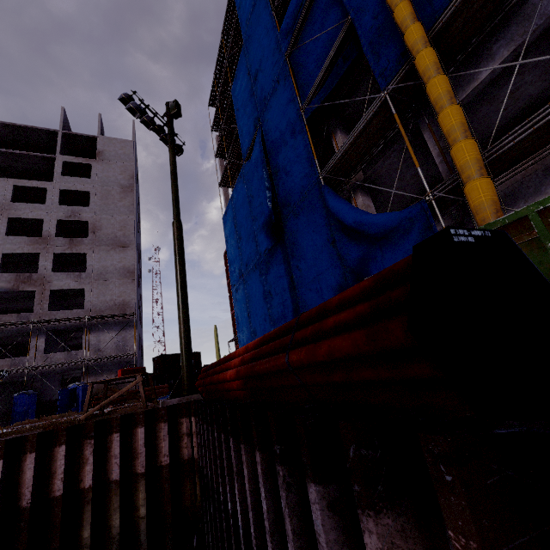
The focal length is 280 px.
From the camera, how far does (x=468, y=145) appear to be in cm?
548

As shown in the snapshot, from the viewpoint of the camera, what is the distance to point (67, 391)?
22.2 m

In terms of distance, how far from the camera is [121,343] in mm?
27594

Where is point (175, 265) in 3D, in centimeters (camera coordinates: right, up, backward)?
(-323, 32, -895)

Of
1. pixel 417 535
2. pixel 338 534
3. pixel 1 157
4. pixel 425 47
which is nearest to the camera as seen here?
pixel 417 535

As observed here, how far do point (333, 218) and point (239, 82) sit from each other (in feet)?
58.2

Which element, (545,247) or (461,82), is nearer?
(545,247)

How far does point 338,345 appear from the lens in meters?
1.58

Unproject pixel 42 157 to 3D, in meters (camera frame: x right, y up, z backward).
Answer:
(-27.04, 13.64, -31.98)

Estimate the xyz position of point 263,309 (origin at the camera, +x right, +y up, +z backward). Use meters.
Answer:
(-0.79, -2.36, -18.66)

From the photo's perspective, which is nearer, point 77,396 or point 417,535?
point 417,535

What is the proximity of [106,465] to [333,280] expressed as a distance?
9.07m

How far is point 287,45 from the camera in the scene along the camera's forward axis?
47.5 feet

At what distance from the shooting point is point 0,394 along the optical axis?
28.7m

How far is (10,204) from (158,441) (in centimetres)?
3486

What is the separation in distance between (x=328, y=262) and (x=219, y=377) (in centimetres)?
826

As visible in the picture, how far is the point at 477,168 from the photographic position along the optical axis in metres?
5.27

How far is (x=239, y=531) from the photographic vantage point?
3352mm

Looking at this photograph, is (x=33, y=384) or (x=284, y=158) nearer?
(x=284, y=158)

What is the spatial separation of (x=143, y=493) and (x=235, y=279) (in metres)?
19.0

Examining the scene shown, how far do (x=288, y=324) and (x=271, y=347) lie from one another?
0.34 meters

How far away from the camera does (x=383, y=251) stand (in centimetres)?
880

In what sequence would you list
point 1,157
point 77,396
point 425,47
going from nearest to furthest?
point 425,47, point 77,396, point 1,157
